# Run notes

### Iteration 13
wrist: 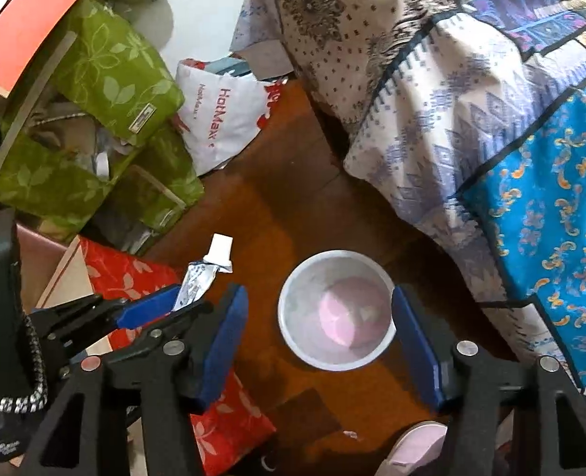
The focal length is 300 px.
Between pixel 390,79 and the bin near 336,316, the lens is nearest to pixel 390,79.

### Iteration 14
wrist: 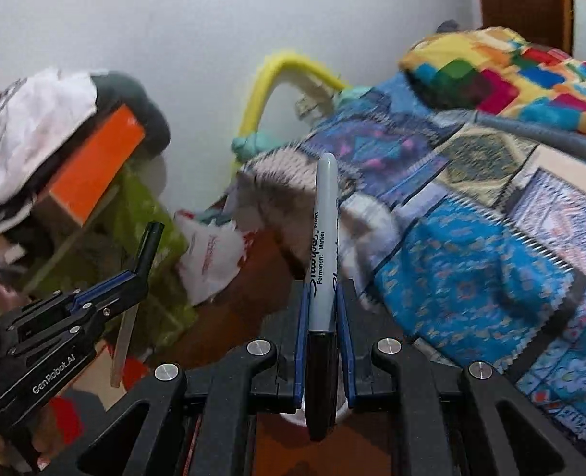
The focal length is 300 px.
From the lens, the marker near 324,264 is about 11 cm away.
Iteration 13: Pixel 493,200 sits 18 cm from the camera.
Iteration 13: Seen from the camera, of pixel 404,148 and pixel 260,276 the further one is pixel 260,276.
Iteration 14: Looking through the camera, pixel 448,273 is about 36 cm away.
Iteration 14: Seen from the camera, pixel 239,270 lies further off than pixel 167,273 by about 16 cm.
